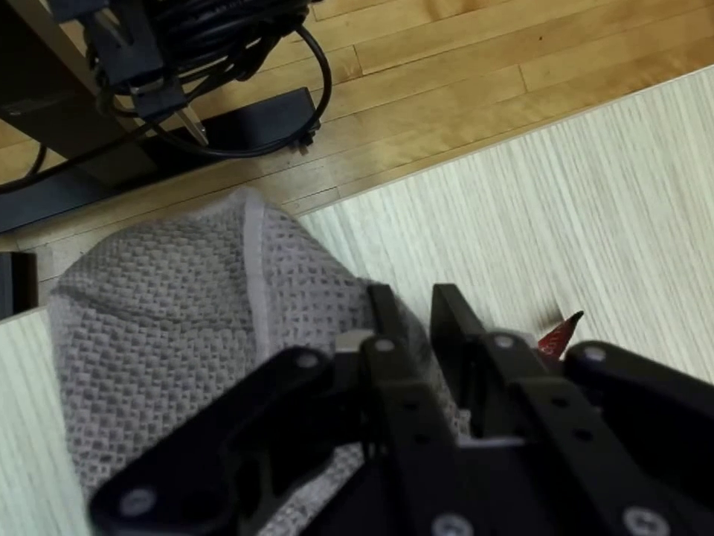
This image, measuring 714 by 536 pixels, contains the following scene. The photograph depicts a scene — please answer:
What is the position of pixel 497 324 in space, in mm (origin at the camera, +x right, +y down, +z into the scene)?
(65, 26, 258)

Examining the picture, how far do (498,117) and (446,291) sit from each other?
94.2 centimetres

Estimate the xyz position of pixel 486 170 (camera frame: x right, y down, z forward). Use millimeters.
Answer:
(60, -45, 257)

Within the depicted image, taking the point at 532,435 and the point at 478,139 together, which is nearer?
the point at 532,435

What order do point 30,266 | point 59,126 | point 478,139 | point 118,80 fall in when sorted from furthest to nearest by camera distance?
point 478,139
point 30,266
point 59,126
point 118,80

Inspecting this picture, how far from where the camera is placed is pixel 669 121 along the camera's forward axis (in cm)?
27.5

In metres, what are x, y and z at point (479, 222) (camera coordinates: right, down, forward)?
(0.056, -0.021, 0.256)

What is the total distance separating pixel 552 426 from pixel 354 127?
3.054 ft

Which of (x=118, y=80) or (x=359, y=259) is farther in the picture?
(x=359, y=259)

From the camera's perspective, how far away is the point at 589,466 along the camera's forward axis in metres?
0.082

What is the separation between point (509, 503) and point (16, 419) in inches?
8.36

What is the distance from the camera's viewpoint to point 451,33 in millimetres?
1012

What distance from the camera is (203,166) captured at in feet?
2.911

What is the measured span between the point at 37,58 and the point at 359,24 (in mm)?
707

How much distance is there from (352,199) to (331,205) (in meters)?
0.010

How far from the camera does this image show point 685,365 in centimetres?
27.7

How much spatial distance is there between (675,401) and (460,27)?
40.52 inches

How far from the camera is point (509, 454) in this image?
0.095 meters

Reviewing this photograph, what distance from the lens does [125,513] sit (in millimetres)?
77

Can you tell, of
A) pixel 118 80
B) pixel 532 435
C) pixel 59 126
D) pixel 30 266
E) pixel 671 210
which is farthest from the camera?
pixel 30 266

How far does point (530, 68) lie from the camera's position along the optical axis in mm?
1041

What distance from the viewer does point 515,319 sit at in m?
0.260

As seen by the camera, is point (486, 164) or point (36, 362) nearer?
point (36, 362)
